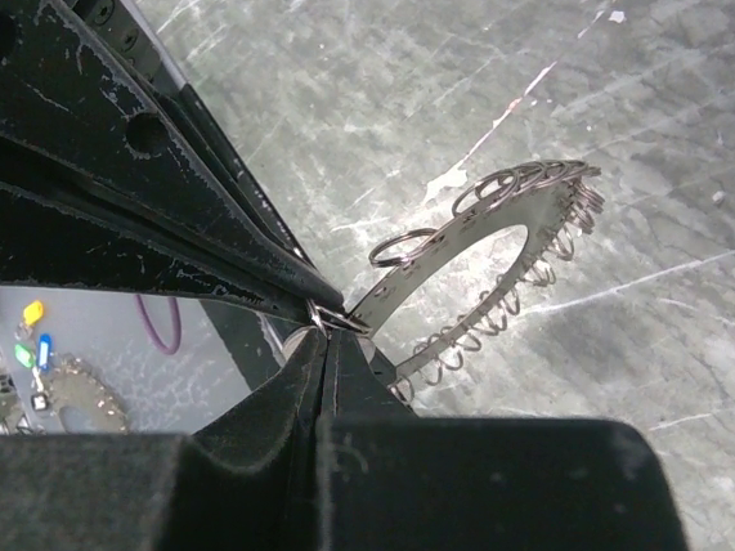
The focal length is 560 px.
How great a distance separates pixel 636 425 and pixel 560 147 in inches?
6.36

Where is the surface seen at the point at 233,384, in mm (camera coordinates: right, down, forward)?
(-117, 95, 486)

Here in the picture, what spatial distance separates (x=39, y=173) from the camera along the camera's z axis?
91 millimetres

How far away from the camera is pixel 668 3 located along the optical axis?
0.291 metres

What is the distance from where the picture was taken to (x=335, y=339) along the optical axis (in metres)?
0.131

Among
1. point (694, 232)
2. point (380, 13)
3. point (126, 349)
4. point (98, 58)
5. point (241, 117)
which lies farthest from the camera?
point (126, 349)

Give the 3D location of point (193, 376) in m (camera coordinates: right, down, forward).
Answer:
(-0.162, 0.094, 0.516)

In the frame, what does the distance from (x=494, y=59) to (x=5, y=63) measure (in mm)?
317

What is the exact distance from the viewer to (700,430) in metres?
0.292

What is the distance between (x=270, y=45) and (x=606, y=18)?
258mm

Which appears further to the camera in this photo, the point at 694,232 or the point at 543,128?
the point at 543,128

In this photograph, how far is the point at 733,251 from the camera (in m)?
0.281

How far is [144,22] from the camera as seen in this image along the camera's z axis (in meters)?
0.538

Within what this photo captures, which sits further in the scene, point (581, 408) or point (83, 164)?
point (581, 408)

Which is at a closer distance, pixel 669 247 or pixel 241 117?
pixel 669 247

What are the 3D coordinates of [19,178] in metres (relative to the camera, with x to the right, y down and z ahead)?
(-0.056, -0.016, 0.088)

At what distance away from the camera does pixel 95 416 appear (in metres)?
0.613

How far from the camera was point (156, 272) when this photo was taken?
0.382 ft

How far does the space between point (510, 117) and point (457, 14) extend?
79 millimetres

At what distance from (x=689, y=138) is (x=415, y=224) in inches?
6.55

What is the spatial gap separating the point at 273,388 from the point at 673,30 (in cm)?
29.9

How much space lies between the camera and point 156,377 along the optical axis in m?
0.550

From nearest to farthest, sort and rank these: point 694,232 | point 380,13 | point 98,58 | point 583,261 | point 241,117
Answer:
point 98,58 → point 694,232 → point 583,261 → point 380,13 → point 241,117
